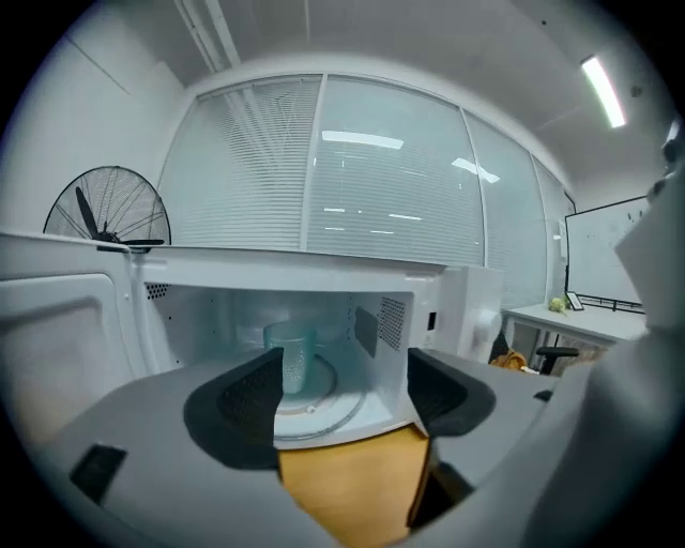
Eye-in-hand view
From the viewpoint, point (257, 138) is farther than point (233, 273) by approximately 57 cm.
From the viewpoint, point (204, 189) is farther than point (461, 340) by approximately 52 cm.
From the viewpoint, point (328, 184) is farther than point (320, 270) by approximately 61 cm.
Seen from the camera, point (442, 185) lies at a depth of 79 cm.
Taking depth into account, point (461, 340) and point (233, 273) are 23 cm apart.
